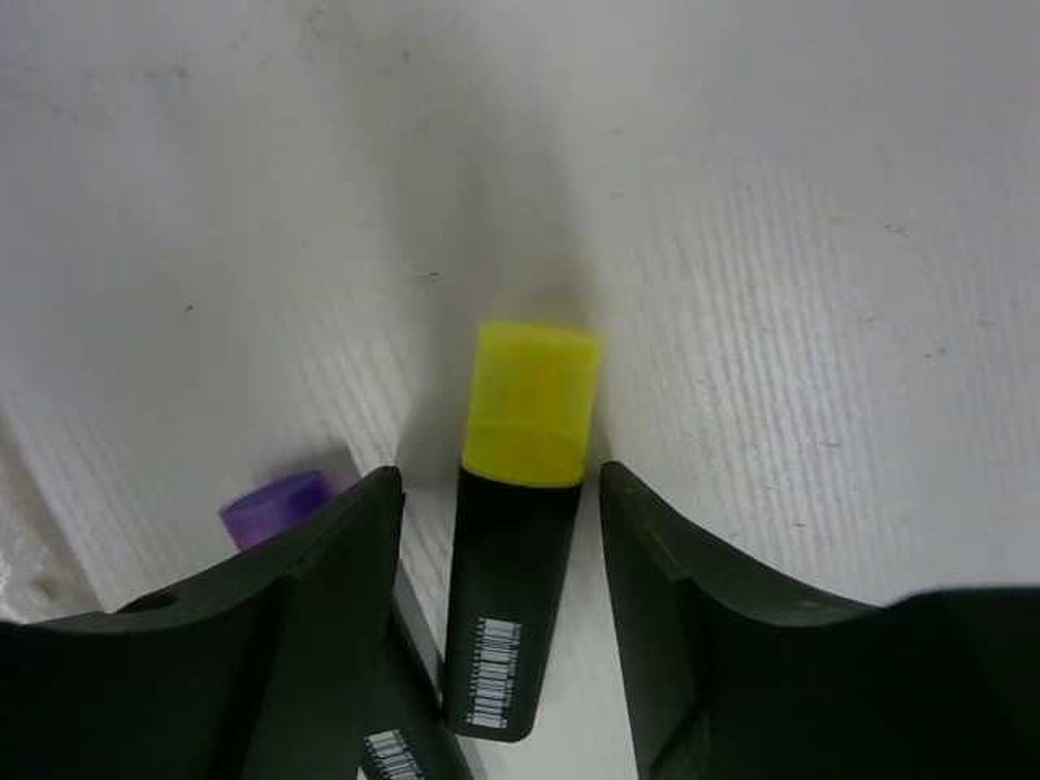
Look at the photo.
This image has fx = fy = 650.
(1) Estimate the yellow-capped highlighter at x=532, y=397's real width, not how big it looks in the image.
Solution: about 24 mm
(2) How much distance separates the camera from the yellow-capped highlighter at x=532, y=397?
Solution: about 131 mm
